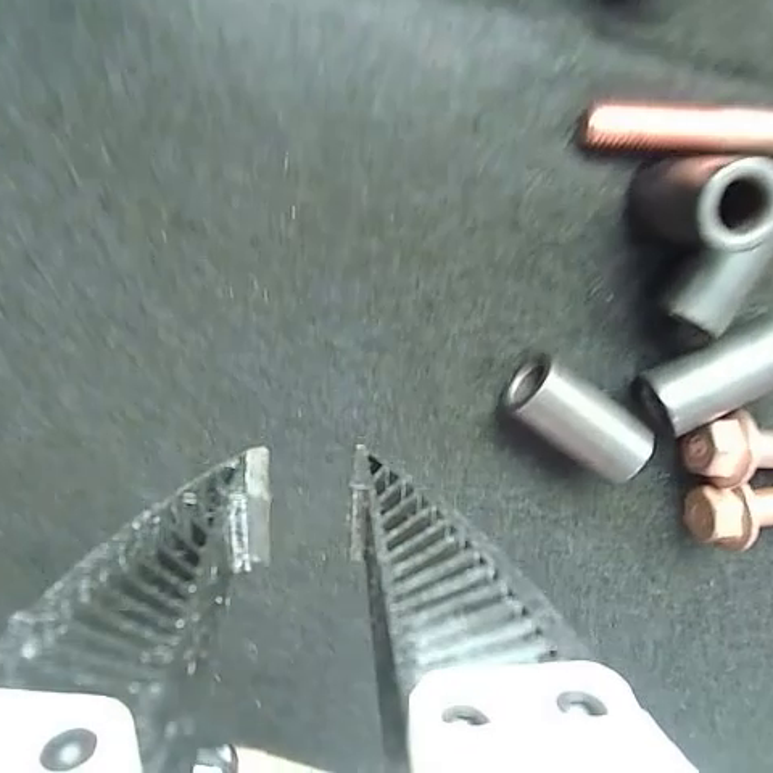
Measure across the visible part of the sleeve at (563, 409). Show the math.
Actual size: about 3.6 cm
Edge pixels: (515, 374), (643, 466)
Size in pixels = sqrt((643 - 515)^2 + (466 - 374)^2) = 158 px
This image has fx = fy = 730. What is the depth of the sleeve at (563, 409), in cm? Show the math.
Depth = focal length * actual size / size in pixels = 730 * 3.6 / 158 = 16.6 cm
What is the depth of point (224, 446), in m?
0.172
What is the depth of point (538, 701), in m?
0.071
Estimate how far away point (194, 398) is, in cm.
16.8
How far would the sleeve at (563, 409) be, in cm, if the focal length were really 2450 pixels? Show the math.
Depth = focal length * actual size / size in pixels = 2450 * 3.6 / 158 = 55.8 cm
